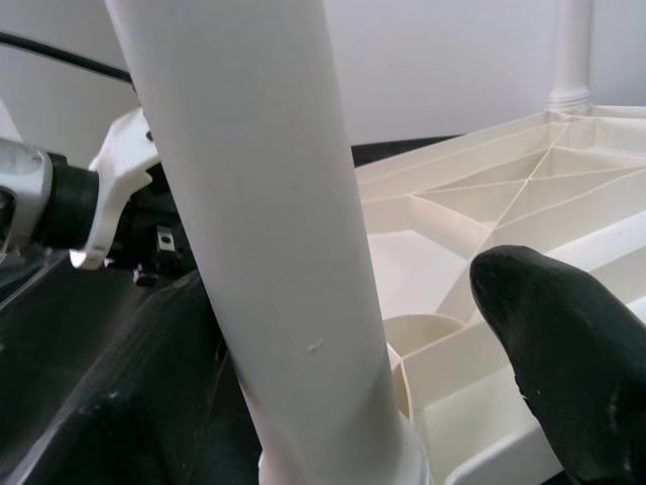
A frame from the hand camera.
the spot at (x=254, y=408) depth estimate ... 0.08 meters
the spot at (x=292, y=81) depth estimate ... 0.06 meters
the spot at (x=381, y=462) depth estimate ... 0.09 meters
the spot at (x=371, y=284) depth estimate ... 0.08 meters
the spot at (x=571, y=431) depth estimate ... 0.07 meters
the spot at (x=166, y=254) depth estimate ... 0.22 meters
